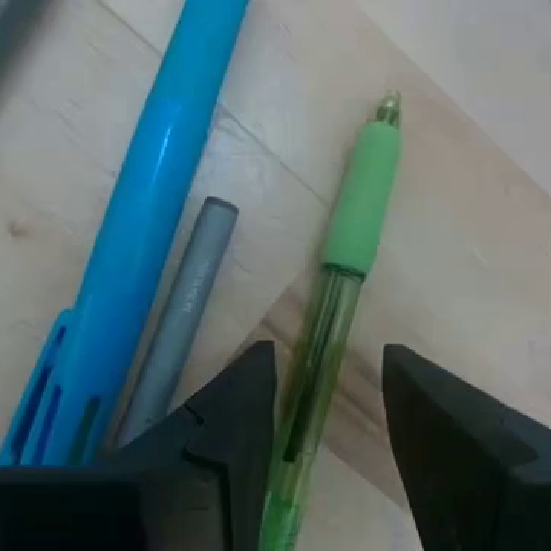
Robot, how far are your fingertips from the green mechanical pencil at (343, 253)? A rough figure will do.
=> roughly 1in
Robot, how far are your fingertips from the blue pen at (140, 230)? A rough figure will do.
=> roughly 2in
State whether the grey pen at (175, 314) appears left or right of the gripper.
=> left
